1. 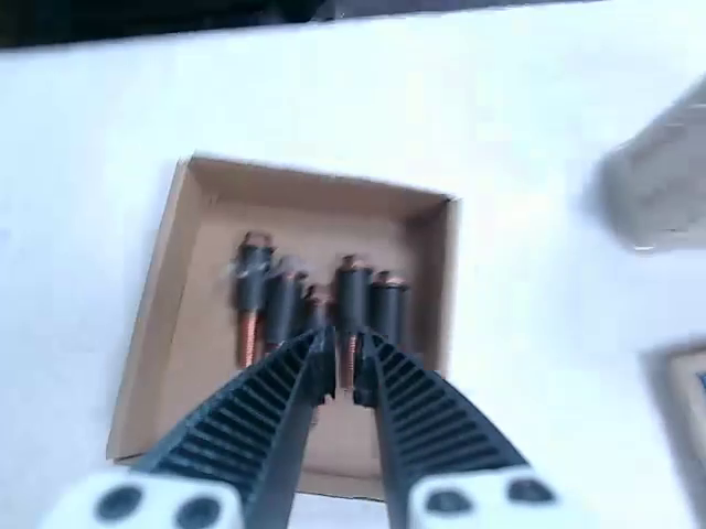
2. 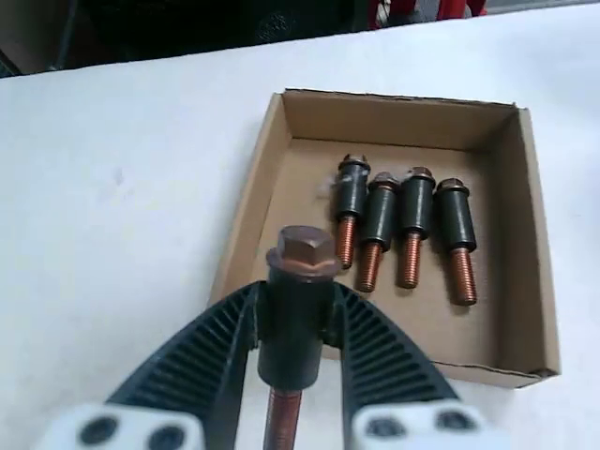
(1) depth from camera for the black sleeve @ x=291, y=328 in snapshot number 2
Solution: about 121 mm
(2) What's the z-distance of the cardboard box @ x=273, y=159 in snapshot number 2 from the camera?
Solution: about 288 mm
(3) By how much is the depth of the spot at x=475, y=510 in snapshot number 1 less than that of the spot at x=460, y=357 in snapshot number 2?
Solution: 148 mm
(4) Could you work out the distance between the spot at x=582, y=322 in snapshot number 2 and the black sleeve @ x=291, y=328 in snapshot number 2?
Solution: about 185 mm
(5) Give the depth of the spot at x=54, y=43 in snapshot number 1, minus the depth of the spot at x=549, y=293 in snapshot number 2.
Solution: 112 mm
